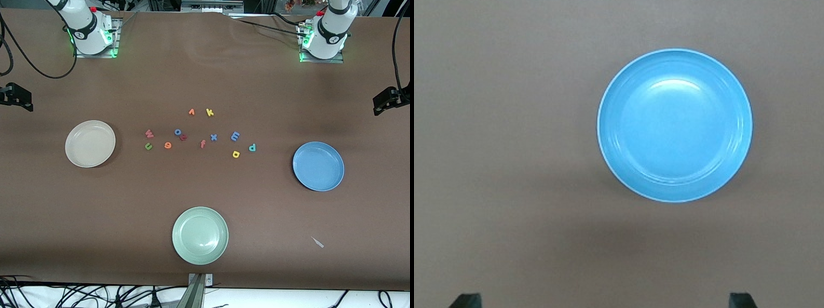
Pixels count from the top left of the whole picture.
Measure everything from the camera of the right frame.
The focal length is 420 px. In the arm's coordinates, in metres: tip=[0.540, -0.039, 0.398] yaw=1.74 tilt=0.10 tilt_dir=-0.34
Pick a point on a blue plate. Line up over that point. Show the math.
Blue plate: pixel (675, 126)
Spot straight below the gripper: (639, 139)
Offset right in the picture ≈ 0.047 m
Offset up in the picture ≈ 0.016 m
Picture right, in the arm's axes = (cos(yaw), sin(yaw)) = (cos(1.74), sin(1.74)) = (-0.168, 0.986)
Picture up, in the arm's axes = (-sin(yaw), cos(yaw)) = (-0.986, -0.168)
Move = offset right * picture right + offset up * picture up = 0.047 * (-0.168, 0.986) + 0.016 * (-0.986, -0.168) = (-0.024, 0.044) m
New position = tip + move = (0.540, -0.039) + (-0.024, 0.044) = (0.516, 0.005) m
Distance to move = sqrt((-0.024)^2 + 0.044^2) = 0.050 m
Lined up already (within 0.02 m)? 0.050 >= 0.02, so no
